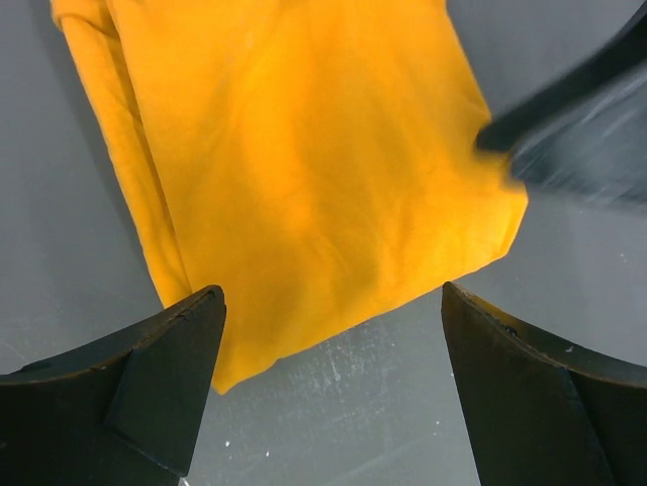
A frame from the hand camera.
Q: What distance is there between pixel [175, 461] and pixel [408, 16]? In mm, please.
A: 215
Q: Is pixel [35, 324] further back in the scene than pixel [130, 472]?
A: yes
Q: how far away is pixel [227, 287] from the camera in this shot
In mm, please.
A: 165
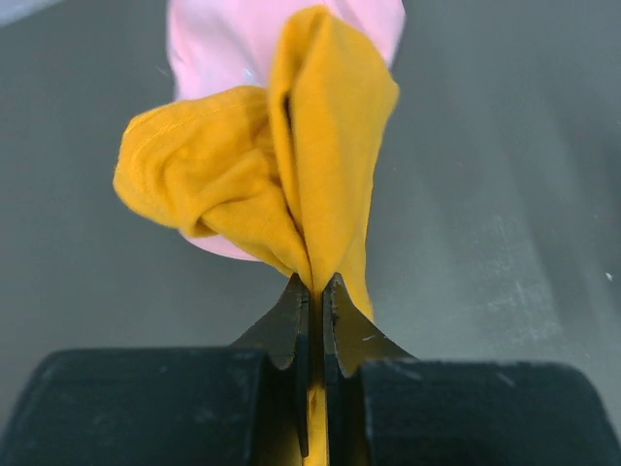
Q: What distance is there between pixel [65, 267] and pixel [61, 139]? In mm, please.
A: 119
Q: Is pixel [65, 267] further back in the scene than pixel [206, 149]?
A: yes
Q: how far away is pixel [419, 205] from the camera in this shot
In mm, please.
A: 327
